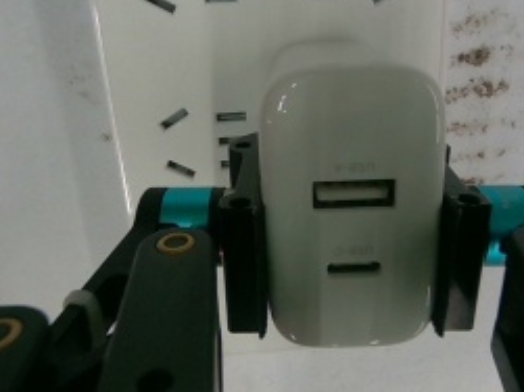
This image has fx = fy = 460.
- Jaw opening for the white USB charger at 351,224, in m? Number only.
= 0.030
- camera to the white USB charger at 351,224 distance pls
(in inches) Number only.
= 3.0
